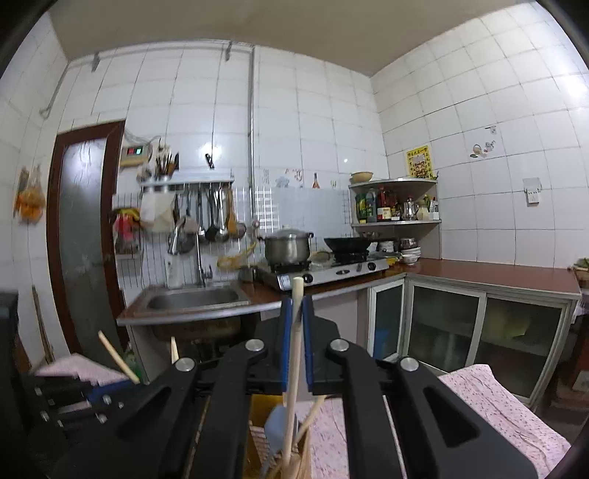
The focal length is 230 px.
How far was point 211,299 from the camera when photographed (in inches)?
39.41

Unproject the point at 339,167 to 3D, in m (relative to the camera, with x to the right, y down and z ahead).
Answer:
(0.365, -0.610, 1.776)

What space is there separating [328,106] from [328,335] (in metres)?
2.071

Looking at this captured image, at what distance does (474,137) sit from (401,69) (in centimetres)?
106.0

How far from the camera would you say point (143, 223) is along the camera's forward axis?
103.1cm

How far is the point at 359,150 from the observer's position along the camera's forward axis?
1871 mm

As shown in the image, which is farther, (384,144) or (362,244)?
(384,144)

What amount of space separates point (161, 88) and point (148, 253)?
46.31 inches

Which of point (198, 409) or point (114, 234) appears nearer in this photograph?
point (198, 409)

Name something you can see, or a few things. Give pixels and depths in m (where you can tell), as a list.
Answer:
- pale stick (296, 331)
- spatula (275, 423): 0.157 m

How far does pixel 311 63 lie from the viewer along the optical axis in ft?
5.437

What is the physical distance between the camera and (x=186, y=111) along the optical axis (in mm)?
1248

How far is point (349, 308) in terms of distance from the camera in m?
1.182

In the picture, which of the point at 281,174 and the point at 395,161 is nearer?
the point at 281,174

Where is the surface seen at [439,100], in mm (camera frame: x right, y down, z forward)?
(1200, -1178, 1328)

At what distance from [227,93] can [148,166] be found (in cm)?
80.0

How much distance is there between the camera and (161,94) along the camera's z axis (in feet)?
3.782

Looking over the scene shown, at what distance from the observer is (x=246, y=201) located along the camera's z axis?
1.449m
